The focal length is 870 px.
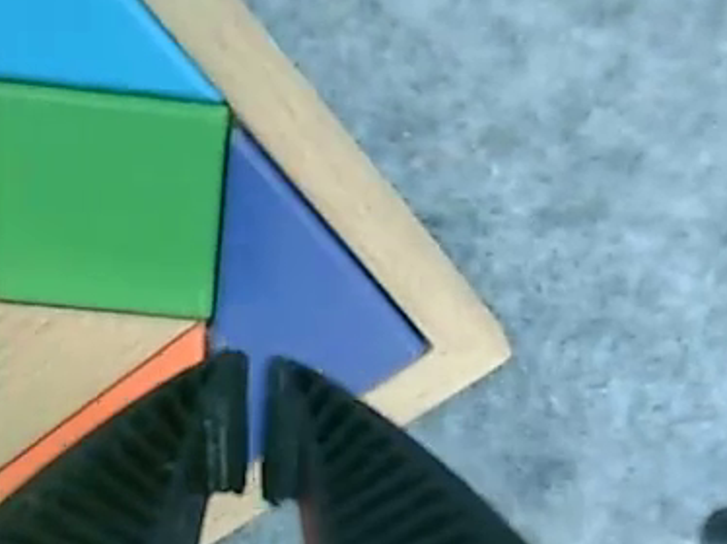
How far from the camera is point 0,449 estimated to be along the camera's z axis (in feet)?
0.501

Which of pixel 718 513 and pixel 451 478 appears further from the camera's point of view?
pixel 718 513

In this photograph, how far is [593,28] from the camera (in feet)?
0.430

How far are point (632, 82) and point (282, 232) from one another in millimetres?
58

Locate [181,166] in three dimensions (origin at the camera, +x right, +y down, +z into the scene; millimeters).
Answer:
(-27, -16, 130)

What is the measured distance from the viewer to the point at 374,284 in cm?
14.4

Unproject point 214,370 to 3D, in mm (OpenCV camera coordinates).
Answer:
(-20, 13, 119)

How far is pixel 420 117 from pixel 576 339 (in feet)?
0.158

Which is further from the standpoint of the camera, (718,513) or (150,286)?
(718,513)

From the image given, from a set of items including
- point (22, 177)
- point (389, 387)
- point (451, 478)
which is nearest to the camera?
point (451, 478)

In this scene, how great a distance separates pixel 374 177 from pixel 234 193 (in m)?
0.022

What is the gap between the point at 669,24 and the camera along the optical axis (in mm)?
131

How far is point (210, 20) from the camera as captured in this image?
4.90 inches

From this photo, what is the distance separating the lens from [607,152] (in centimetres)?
14.0

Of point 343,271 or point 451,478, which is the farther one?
point 343,271

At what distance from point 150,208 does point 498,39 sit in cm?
5.9

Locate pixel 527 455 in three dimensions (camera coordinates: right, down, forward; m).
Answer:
(0.030, 0.033, 0.164)

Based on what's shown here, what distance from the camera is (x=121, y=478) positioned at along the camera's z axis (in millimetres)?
97

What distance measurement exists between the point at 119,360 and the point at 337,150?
0.167ft

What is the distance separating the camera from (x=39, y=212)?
0.436 ft

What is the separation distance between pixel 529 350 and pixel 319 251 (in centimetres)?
4.2

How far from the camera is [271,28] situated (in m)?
0.129

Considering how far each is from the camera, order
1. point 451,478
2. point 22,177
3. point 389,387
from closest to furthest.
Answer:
point 451,478 < point 22,177 < point 389,387
